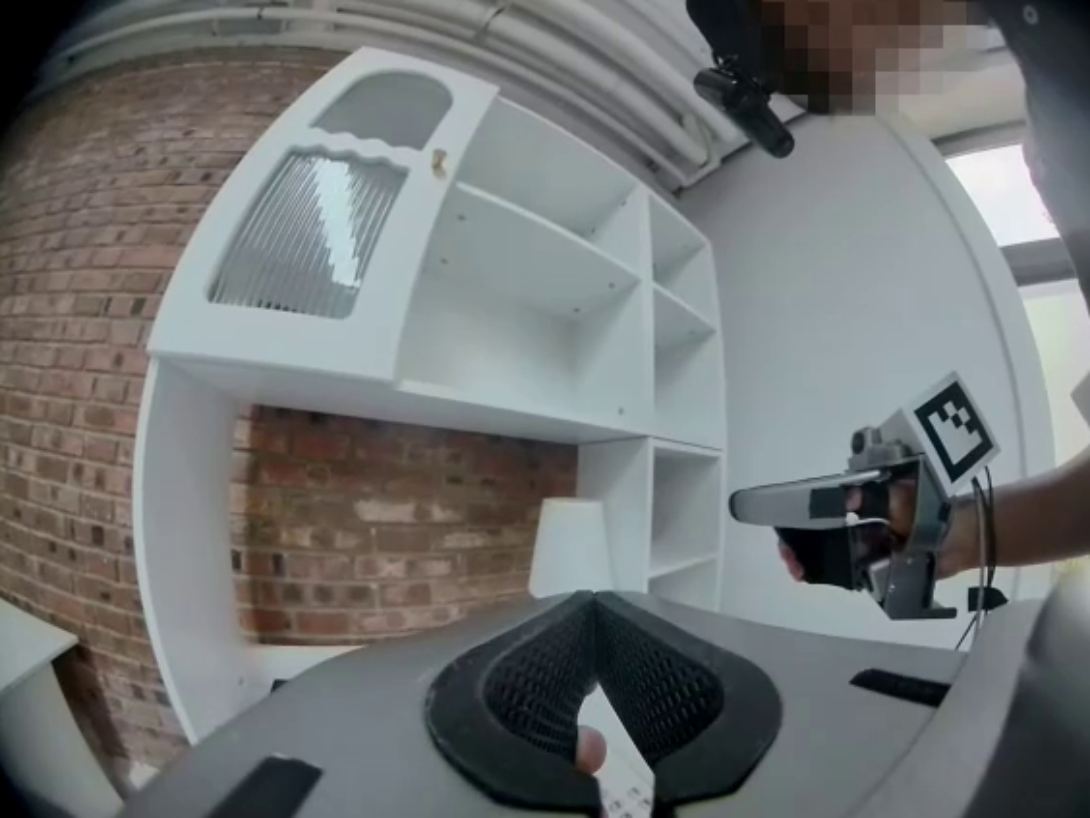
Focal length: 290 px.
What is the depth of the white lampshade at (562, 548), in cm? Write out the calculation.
Real size ~ 12.7 cm
Edges: (536, 548), (607, 548)
Apparent size = 607 - 536 = 71 px
Distance from the camera = focal length * real size / apparent size = 290 * 12.7 / 71 = 51.9 cm
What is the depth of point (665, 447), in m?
0.549
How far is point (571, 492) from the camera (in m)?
0.778
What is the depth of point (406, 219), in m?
0.273
